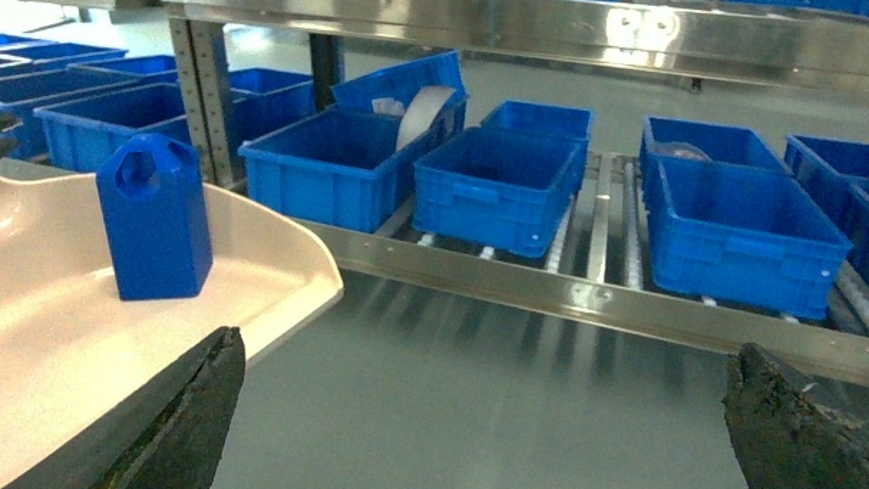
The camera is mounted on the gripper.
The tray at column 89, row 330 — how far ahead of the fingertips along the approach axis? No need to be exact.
about 0.14m
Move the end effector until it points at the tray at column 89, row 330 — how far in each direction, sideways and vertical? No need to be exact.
left: 0.19m, down: 0.15m
